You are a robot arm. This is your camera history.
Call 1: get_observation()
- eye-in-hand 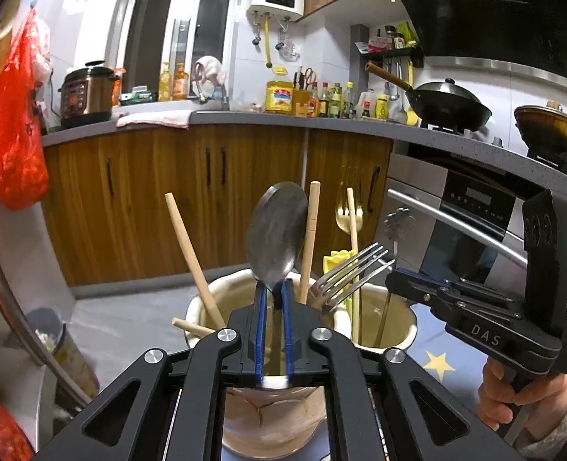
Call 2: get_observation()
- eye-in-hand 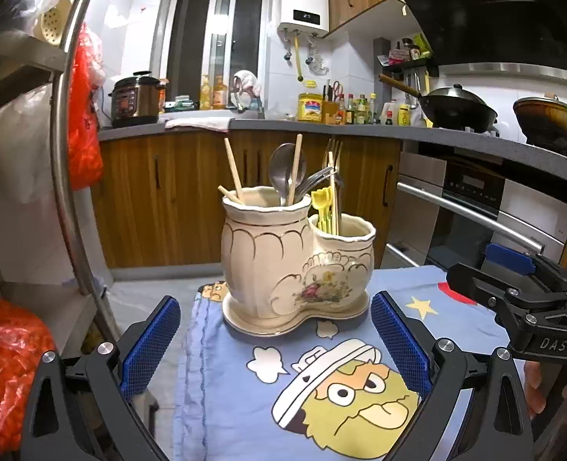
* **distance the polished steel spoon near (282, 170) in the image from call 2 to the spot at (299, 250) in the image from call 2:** 8.1 centimetres
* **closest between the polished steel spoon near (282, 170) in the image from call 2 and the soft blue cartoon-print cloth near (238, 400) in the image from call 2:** The soft blue cartoon-print cloth
